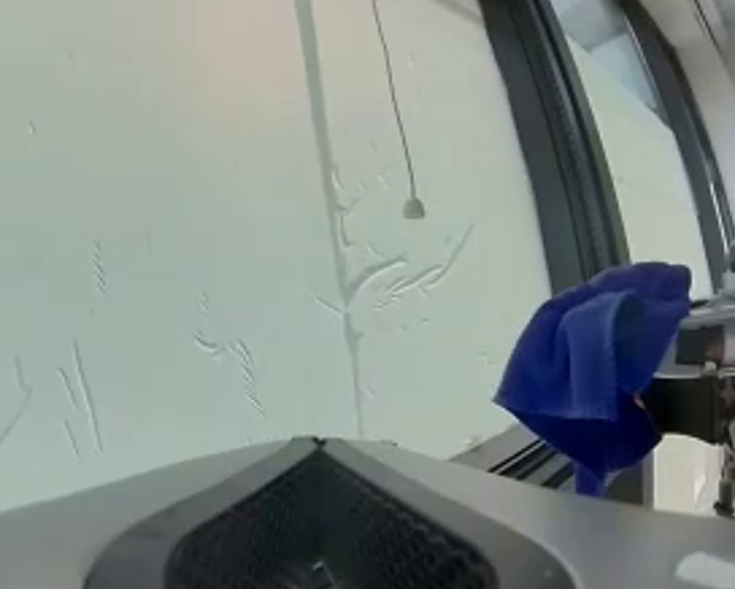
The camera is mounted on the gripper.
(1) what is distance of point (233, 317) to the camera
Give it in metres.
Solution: ~0.307 metres
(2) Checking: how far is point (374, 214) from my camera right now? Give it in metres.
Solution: ~0.413 metres
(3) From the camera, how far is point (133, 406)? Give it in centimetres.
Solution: ~25.2 centimetres
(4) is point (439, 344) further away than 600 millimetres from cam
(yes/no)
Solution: no
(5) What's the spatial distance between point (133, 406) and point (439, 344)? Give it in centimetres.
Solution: ~30.9 centimetres
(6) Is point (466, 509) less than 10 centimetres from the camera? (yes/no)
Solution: yes
